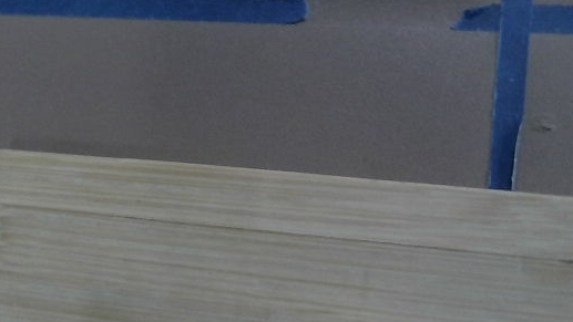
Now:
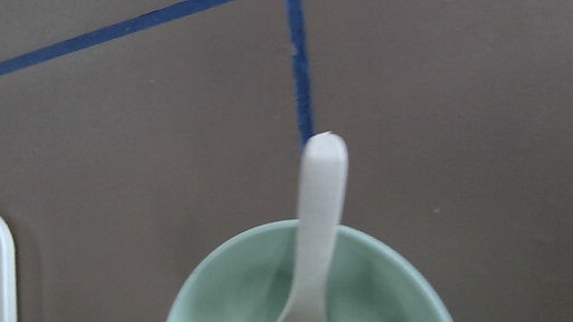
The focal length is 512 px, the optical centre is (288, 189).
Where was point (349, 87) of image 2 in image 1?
out of view
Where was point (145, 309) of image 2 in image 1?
out of view
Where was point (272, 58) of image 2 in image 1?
out of view
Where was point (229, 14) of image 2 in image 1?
out of view
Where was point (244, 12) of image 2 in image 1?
out of view
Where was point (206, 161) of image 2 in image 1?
out of view
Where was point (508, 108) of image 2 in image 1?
out of view
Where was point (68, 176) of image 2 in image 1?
out of view
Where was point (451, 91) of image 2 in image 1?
out of view
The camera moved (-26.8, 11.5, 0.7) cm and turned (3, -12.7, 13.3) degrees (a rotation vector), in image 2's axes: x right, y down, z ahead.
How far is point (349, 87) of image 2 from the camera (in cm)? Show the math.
Same point in image 1: out of view, so can't triangulate
Depth by eye ≈ 27.4 cm
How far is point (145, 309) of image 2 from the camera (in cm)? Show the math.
Same point in image 1: out of view, so can't triangulate
Depth by eye ≈ 31.2 cm
